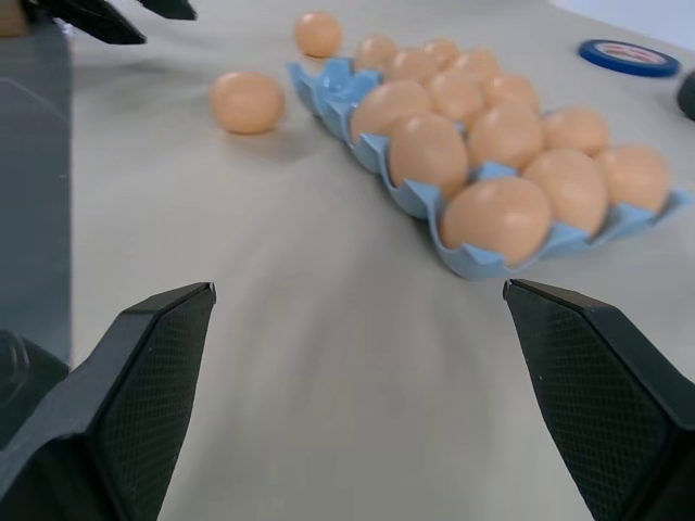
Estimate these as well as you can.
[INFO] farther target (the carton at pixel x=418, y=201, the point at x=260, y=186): the point at x=260, y=186
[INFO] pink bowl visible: false
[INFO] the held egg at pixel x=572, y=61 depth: not visible
